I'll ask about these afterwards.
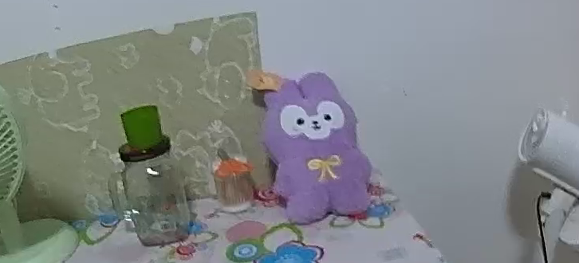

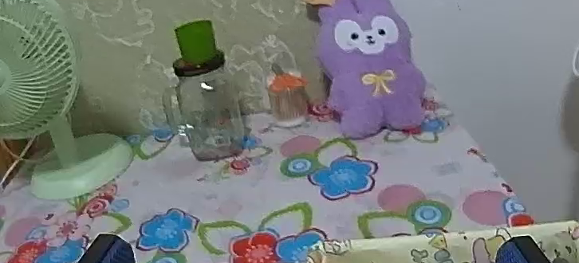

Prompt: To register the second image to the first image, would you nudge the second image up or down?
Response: down

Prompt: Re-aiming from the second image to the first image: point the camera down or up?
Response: up

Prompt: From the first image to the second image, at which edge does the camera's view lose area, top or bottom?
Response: top

